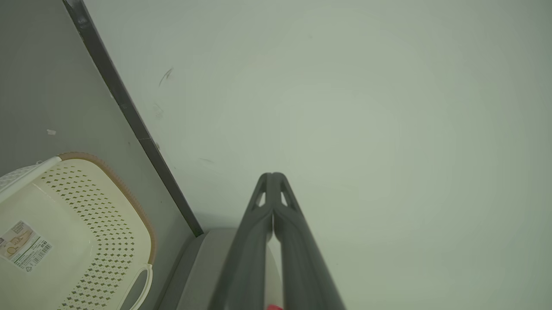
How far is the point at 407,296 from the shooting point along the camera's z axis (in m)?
0.94

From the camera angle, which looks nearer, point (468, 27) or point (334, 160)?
point (468, 27)

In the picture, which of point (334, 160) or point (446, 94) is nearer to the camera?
point (446, 94)

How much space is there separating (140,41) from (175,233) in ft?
2.00

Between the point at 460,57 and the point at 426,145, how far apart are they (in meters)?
0.21

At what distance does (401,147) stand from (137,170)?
710mm

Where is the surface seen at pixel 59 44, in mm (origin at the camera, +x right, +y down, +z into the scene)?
(-430, -210, 392)

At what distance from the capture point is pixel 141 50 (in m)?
0.47

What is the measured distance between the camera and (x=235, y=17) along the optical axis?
1.338ft

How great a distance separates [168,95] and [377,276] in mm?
1029

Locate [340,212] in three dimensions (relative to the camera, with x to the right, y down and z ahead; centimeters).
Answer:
(21.4, 20.5, 68.4)

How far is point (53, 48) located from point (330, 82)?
1.839 feet

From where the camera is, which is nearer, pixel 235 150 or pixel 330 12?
pixel 330 12

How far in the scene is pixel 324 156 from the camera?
570mm

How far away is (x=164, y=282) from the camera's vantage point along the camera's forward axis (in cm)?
64.2

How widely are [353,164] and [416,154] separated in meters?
0.15

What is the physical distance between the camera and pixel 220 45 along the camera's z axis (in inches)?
17.39

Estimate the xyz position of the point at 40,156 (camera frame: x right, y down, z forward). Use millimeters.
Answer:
(-418, 13, 353)

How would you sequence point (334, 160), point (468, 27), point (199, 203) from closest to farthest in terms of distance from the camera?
point (468, 27)
point (334, 160)
point (199, 203)

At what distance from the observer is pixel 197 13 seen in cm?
41.1

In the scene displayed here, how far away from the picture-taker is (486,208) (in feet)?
1.92

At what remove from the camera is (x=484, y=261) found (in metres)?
0.72

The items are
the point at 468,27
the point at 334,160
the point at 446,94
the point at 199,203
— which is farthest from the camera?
the point at 199,203
